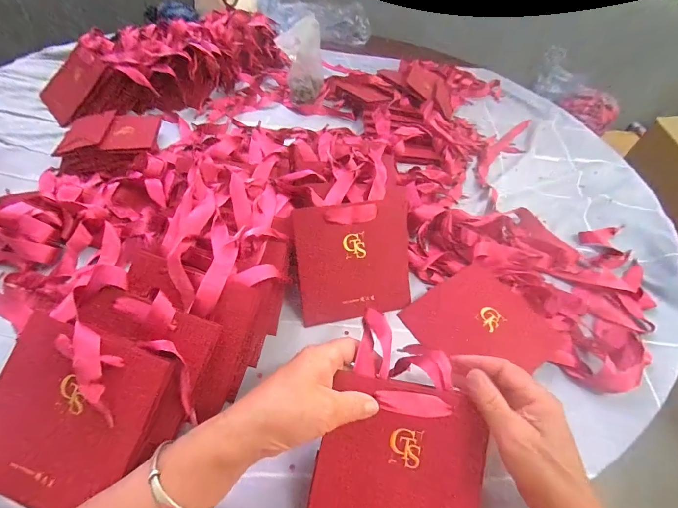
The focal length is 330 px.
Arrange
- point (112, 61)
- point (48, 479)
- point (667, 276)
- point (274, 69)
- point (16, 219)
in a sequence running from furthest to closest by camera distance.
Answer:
point (274, 69) > point (112, 61) > point (667, 276) > point (16, 219) > point (48, 479)

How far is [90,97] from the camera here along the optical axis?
0.62 metres

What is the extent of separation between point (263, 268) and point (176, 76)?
55.8cm

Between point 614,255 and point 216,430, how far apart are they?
60.5cm

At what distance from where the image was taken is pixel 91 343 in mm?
264

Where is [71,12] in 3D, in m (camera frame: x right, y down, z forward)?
(-1.016, -0.919, 1.234)

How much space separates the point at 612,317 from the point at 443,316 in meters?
0.24

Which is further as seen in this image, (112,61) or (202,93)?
(202,93)

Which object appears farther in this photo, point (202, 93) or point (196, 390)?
point (202, 93)

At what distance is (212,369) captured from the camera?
0.971 feet

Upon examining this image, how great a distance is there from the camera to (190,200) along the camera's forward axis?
1.232 feet

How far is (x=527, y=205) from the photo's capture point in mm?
605

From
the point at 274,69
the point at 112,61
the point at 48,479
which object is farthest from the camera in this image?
the point at 274,69

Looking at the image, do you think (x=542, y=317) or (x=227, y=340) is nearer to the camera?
(x=227, y=340)

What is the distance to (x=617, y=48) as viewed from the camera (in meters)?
1.83

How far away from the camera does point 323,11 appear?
3.966 ft

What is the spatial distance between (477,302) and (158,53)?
75.2cm

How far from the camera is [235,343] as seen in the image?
31.0cm

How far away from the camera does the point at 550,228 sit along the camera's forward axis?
1.841 ft

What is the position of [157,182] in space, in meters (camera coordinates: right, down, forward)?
(-0.261, -0.103, 0.466)

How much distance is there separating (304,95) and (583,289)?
0.66 m

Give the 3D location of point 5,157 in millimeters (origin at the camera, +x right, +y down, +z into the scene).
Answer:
(-614, -176, 590)

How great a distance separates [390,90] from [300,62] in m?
0.21
